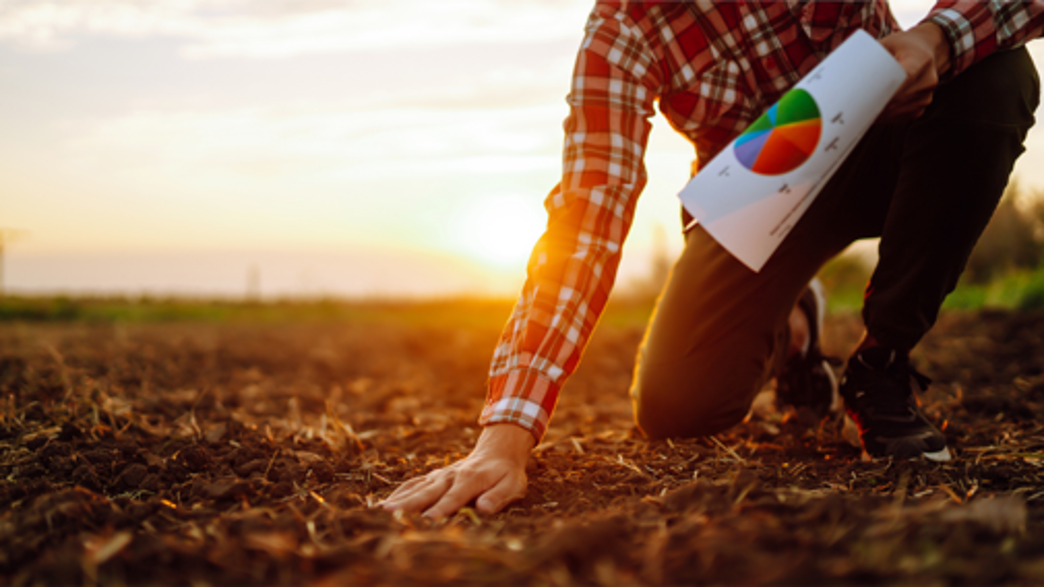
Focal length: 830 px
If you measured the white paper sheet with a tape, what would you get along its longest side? 28.0 cm
